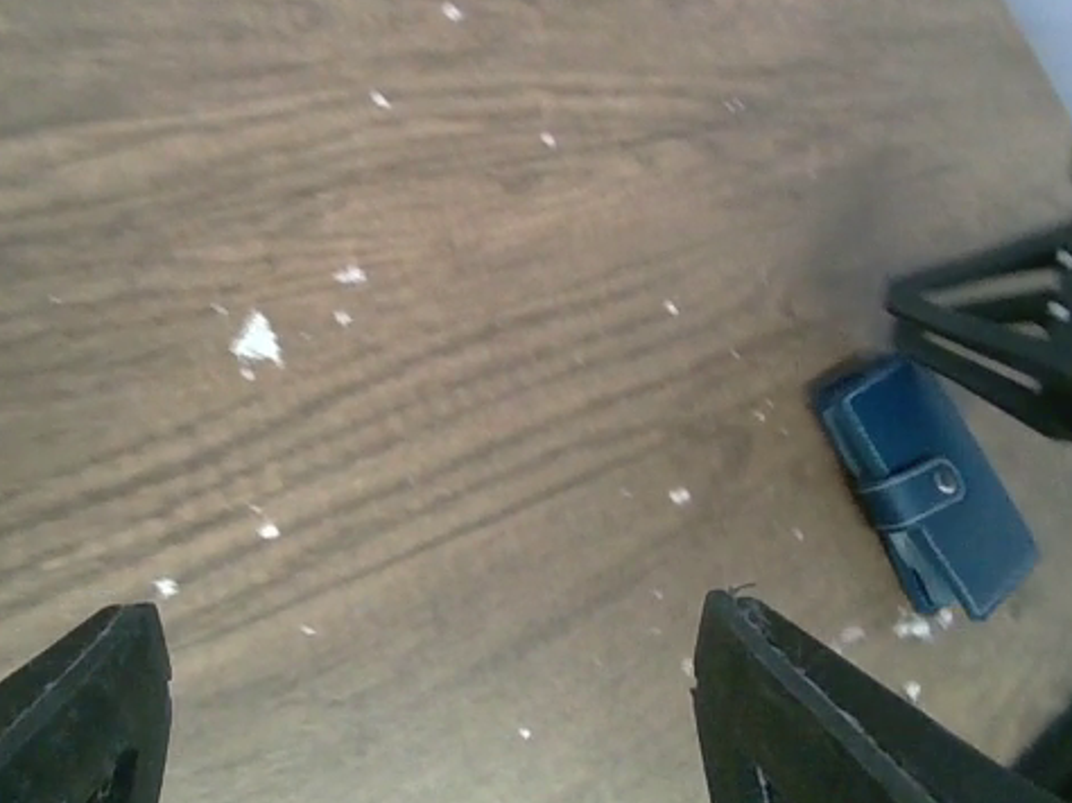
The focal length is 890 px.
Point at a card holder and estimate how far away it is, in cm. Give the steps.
Pixel: (953, 532)
Opposite edges: (866, 360), (992, 611)
Size in pixels = sqrt((992 - 866)^2 + (611 - 360)^2) = 281 px
Actual size: about 11.4 cm
Depth = focal length * actual size / size in pixels = 890 * 11.4 / 281 = 36.1 cm
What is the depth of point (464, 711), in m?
0.266
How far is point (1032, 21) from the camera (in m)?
0.651
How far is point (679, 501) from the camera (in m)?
0.331
